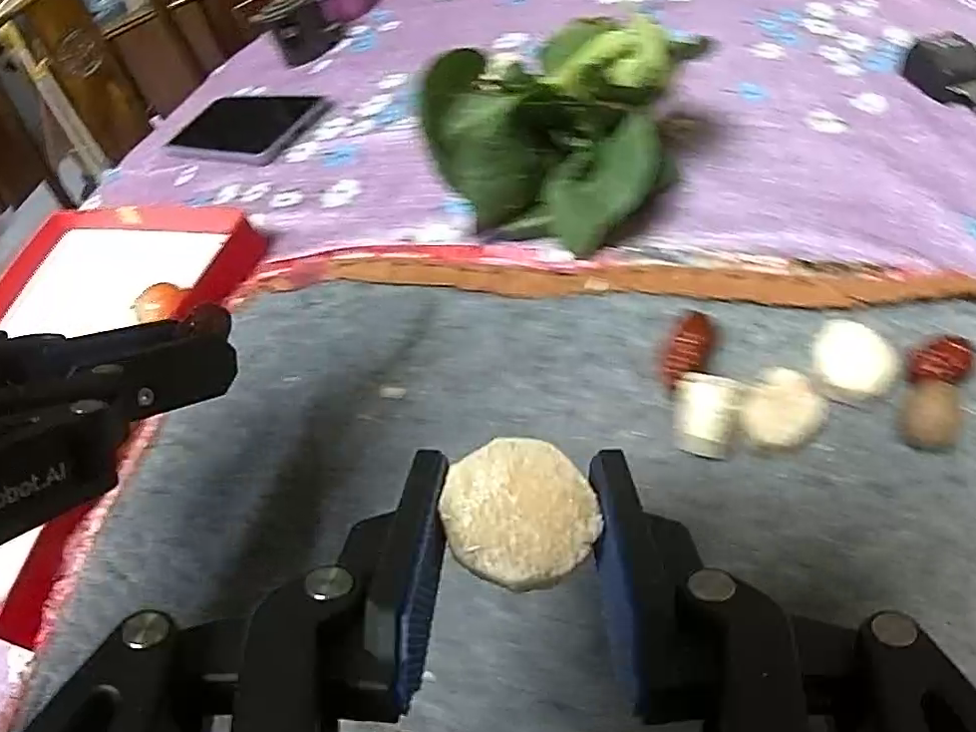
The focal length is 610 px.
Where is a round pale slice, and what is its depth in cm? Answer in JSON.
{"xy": [519, 529], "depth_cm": 9.6}
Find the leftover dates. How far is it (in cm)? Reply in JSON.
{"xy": [689, 344], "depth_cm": 19.5}
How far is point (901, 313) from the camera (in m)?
0.19
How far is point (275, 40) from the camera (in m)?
0.49
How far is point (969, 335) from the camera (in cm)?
17.1
